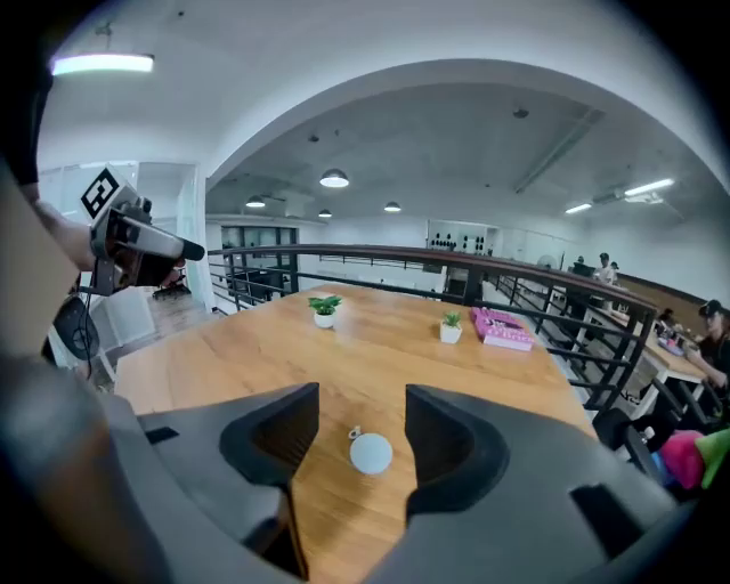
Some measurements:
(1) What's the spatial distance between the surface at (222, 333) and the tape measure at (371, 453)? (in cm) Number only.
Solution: 47.9
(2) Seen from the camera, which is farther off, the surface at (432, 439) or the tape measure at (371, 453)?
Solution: tape measure at (371, 453)
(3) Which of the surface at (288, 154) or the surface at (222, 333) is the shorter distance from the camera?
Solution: surface at (222, 333)
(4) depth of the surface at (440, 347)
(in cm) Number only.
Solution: 41.1
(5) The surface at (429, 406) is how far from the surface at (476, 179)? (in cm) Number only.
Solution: 602.5
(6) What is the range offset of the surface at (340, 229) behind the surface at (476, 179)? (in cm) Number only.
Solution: 292.4
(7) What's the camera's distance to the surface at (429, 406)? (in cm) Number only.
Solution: 7.0
